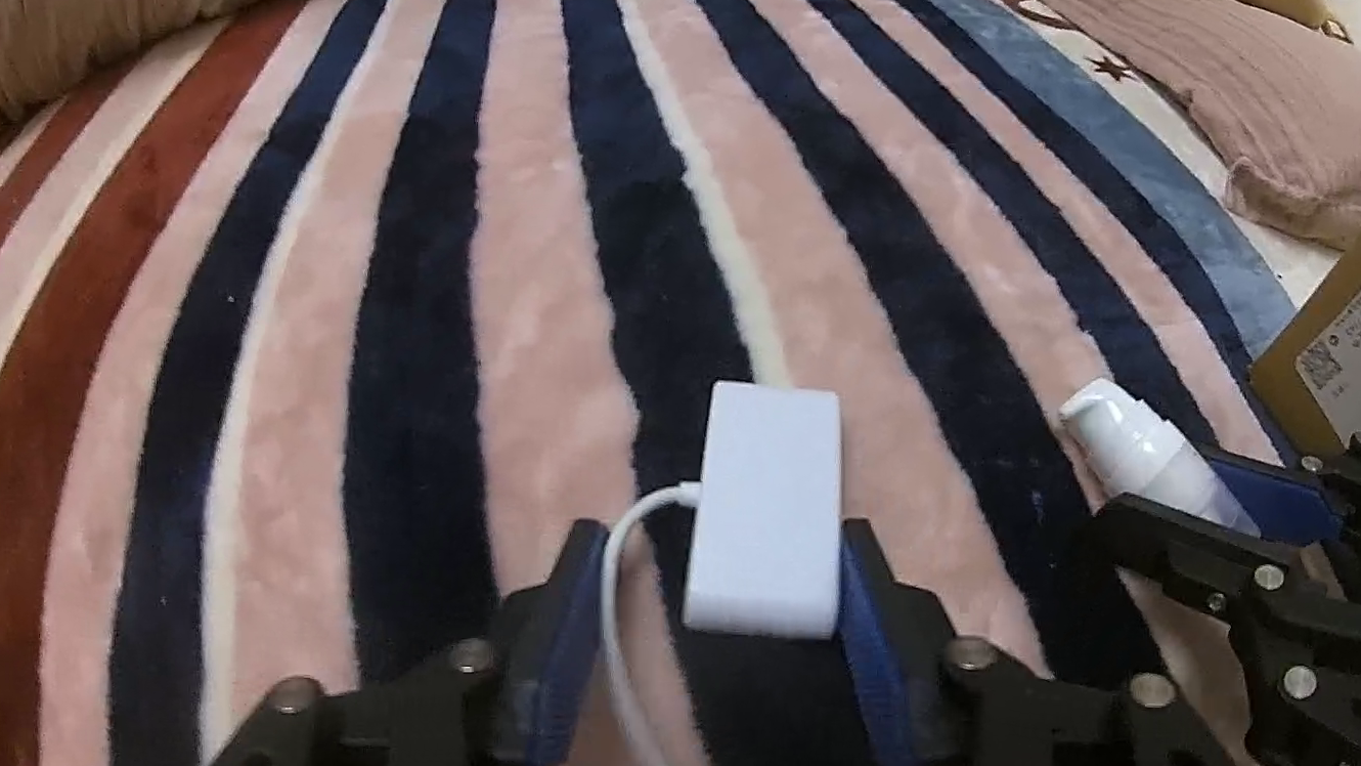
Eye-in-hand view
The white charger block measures 0.027 m across.
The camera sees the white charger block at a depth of 0.125 m.
